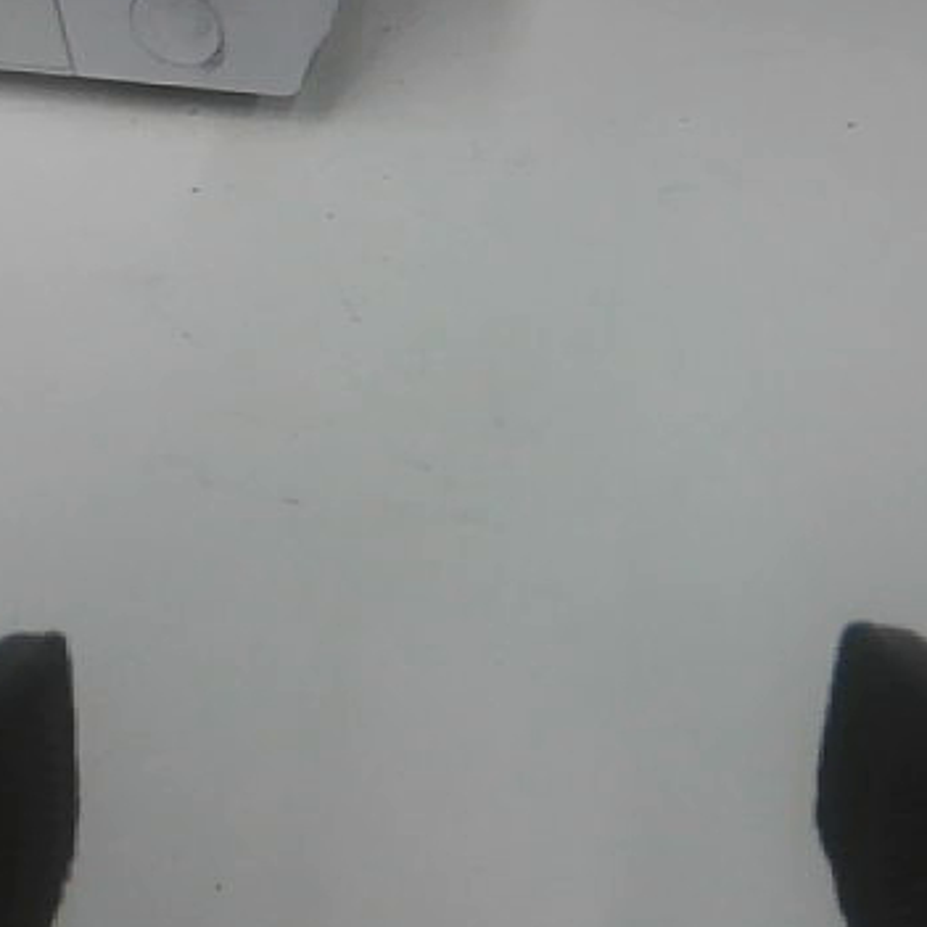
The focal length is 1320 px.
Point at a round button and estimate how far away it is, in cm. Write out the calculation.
Position in the image: (178, 30)
Edges: (133, 26), (220, 26)
Size in pixels = 220 - 133 = 87 px
Real size ≈ 3.4 cm
Depth = focal length * real size / size in pixels = 1320 * 3.4 / 87 = 51.6 cm
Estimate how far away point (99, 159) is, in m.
0.528
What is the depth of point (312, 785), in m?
0.366
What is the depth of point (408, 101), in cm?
55.1
